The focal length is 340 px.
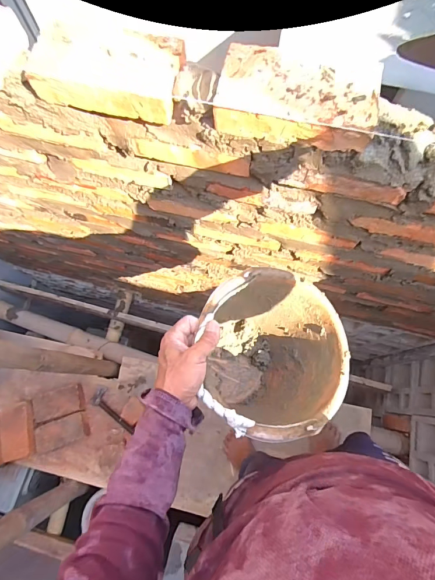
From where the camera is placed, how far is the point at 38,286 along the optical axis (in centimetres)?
175.4

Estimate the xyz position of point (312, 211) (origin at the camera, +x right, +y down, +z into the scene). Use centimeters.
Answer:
(15.8, -13.0, 56.5)

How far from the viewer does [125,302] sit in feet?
4.906

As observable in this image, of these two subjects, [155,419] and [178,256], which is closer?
[155,419]

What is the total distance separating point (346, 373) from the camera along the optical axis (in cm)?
52.5

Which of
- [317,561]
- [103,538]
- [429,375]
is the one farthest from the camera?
[429,375]

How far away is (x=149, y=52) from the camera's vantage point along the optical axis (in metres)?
0.436

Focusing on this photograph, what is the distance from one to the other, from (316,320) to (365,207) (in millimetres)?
195

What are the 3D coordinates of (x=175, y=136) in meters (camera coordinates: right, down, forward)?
(-0.060, -0.218, 0.484)

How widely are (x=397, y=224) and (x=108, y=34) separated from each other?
495 millimetres

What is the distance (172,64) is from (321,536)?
1.678ft

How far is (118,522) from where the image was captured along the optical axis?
315 millimetres

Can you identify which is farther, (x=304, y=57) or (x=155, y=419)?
(x=304, y=57)

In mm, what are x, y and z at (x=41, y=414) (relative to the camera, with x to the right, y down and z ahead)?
(-670, 474, 1279)

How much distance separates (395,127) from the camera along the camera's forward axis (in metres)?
0.417

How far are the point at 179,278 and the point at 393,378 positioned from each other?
92.3cm

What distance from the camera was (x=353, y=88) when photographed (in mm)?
404

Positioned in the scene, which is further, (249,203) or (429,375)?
(429,375)

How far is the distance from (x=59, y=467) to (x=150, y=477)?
3.682 ft

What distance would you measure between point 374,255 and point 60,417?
1.198m

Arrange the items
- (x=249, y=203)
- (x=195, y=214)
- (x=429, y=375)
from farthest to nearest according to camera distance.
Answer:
(x=429, y=375), (x=195, y=214), (x=249, y=203)

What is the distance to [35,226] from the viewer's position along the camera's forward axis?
38.90 inches

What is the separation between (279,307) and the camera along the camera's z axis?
23.74 inches
